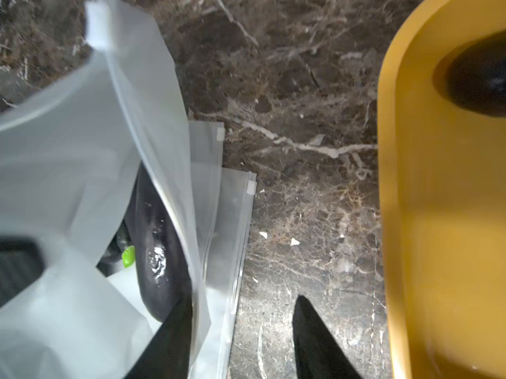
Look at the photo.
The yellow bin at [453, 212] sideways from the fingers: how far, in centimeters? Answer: 14.1 cm right, more or less.
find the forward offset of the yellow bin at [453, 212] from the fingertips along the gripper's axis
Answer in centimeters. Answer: About 6.8 cm along the axis.
